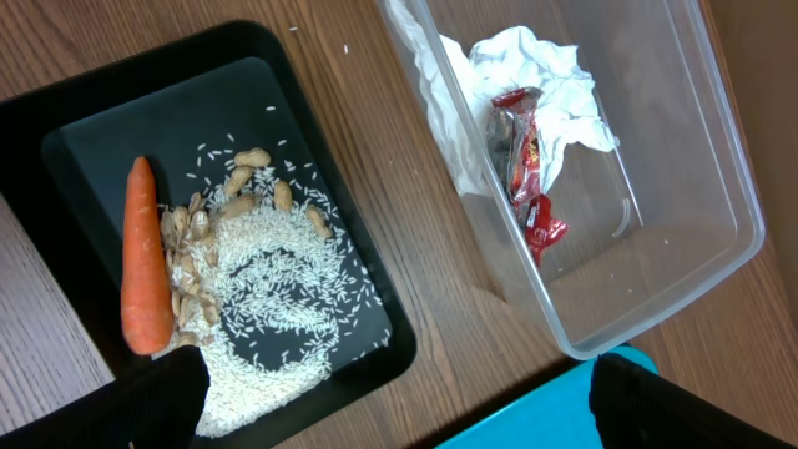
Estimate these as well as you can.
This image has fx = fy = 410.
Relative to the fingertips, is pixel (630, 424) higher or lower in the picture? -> lower
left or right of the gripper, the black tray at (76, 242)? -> left
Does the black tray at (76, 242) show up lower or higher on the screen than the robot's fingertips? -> higher
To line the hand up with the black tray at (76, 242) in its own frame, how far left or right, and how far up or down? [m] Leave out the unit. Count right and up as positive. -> (-0.221, -0.058)
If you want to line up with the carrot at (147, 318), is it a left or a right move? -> left
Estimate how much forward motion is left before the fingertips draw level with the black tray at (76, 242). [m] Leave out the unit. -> 0.169
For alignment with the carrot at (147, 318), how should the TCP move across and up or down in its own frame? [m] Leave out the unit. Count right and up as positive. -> (-0.169, -0.101)
